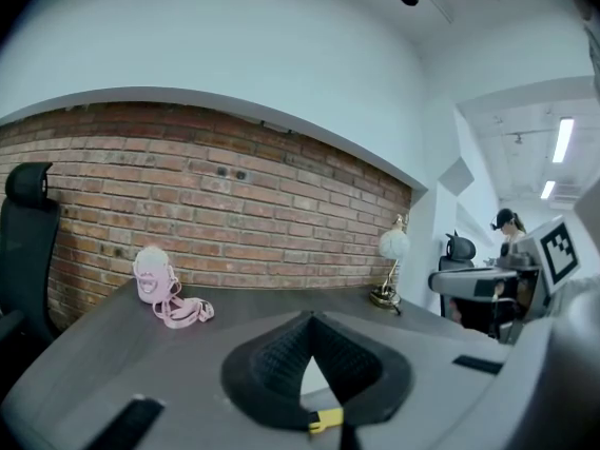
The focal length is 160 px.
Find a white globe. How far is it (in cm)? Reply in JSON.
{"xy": [394, 243], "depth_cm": 59.5}
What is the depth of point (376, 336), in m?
0.061
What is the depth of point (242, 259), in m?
0.587
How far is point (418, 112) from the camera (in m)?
0.824
